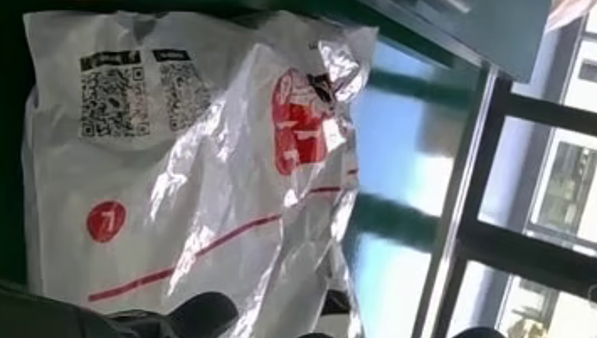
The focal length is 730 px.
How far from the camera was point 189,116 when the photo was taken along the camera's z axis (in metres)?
0.360

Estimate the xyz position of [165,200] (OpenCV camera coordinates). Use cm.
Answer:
(-6.6, 1.6, 36.2)

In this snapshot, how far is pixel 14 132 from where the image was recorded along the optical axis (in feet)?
1.142

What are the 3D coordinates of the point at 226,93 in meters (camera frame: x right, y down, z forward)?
(-0.037, -0.040, 0.379)

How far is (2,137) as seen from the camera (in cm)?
34.3

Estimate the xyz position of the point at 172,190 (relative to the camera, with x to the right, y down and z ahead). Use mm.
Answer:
(-63, 11, 364)

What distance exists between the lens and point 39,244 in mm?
333

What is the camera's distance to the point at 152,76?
1.140 ft

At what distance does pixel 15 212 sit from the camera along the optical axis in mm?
362

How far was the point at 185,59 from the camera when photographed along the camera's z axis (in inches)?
14.19

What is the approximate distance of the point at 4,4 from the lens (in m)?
0.323

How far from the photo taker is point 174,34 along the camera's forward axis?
0.359 m

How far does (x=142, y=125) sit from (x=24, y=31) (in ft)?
0.218
